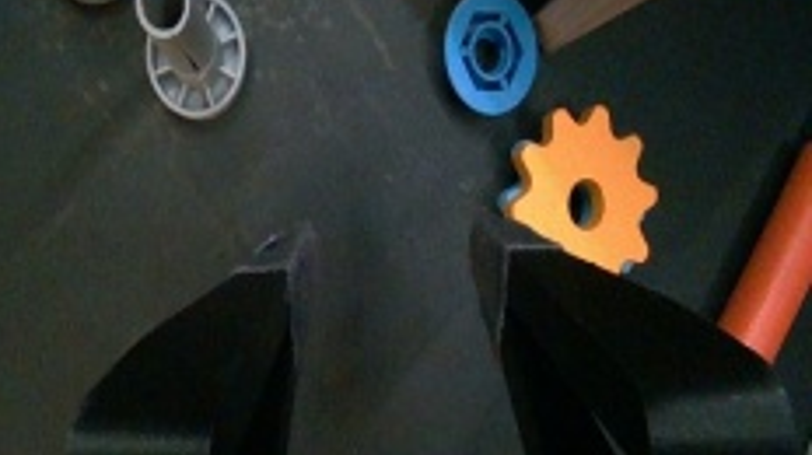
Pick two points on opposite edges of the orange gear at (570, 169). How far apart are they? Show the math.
Actual size ≈ 4.7 cm
Opposite edges: (526, 144), (644, 213)
Size in the image = sqrt((644 - 526)^2 + (213 - 144)^2) = 137 px
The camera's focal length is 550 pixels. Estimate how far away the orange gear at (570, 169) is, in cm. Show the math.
Distance = focal length * actual size / size in the image = 550 * 4.7 / 137 = 18.9 cm
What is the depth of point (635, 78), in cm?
21.0
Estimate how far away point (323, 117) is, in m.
0.20
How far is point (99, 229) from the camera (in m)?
0.18
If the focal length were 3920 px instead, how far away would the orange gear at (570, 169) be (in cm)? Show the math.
Distance = focal length * actual size / size in the image = 3920 * 4.7 / 137 = 134.5 cm
